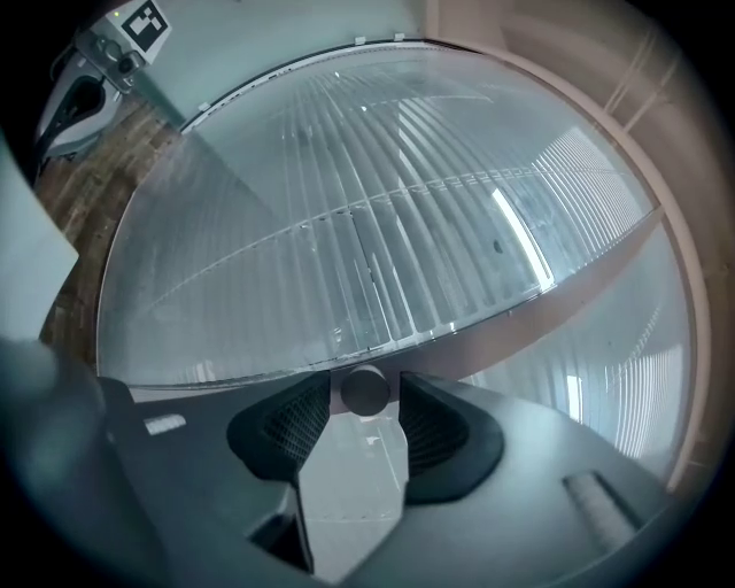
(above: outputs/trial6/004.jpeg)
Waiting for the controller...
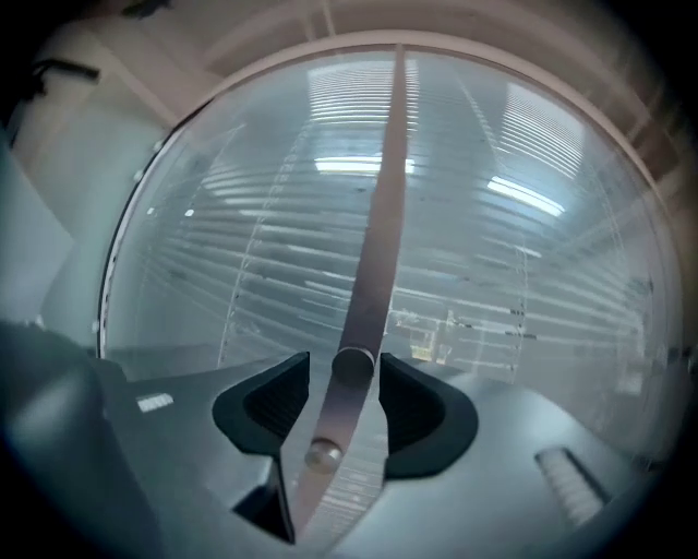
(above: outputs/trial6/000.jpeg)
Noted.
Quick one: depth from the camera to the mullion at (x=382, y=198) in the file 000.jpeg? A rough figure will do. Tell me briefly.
144 mm from the camera.
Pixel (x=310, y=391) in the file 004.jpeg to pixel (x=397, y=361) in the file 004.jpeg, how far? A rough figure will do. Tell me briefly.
I'd say 61 mm.
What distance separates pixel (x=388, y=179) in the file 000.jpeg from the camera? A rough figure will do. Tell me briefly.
I'd say 148 mm.
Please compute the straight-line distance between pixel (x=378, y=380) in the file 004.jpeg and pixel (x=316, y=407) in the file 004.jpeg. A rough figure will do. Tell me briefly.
37 mm
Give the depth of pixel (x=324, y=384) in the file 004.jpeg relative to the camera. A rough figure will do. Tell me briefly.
81 mm, roughly.
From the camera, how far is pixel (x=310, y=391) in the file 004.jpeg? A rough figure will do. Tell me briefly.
Close to 71 mm.
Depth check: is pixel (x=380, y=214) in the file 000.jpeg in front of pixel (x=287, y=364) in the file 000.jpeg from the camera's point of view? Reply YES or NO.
NO
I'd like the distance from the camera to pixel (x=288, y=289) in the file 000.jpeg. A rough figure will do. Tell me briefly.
I'd say 179 mm.
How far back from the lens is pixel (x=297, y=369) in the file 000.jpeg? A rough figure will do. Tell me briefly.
Depth: 79 mm.
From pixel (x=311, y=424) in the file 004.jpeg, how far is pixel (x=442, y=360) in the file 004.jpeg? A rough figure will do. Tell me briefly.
89 mm or so.
